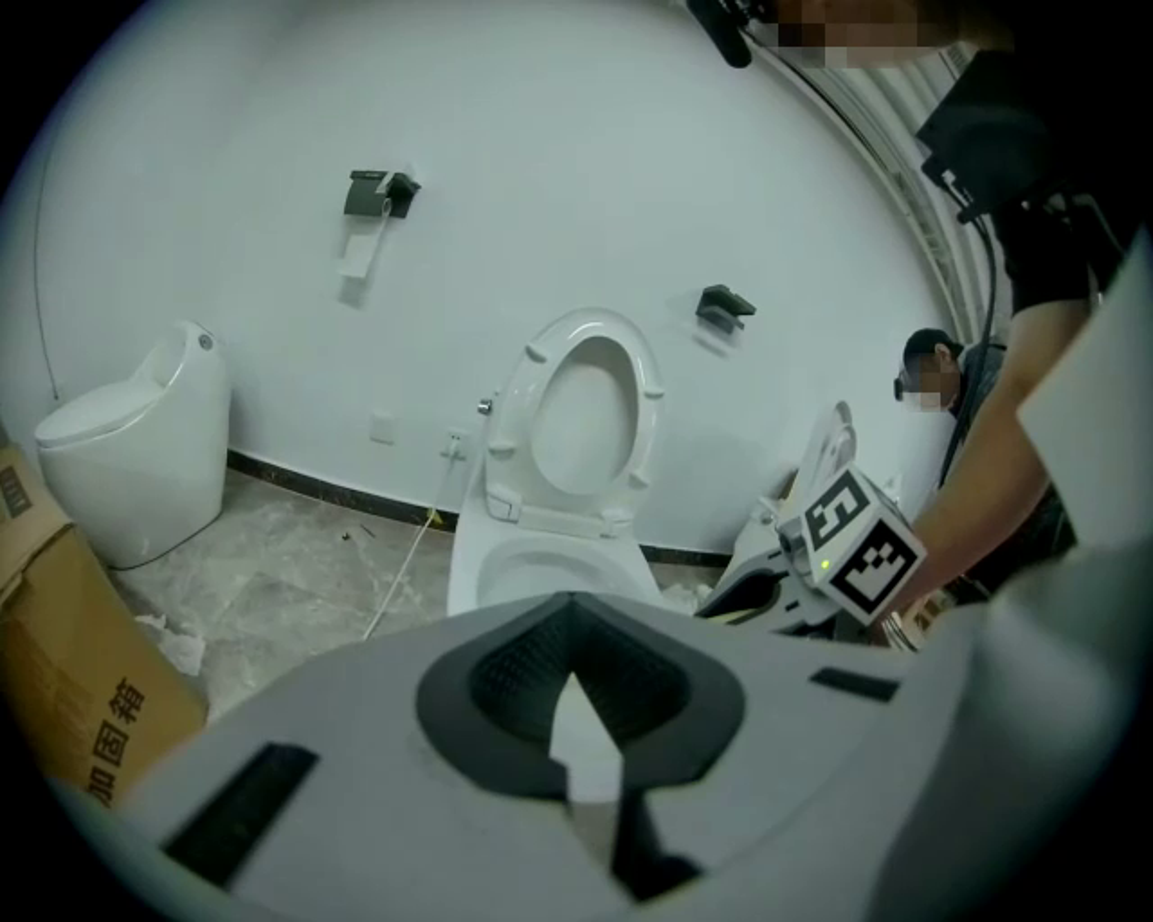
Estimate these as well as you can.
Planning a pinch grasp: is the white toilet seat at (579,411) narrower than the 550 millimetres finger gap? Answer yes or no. yes
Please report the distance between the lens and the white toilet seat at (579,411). approximately 570 millimetres
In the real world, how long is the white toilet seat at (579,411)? approximately 450 millimetres
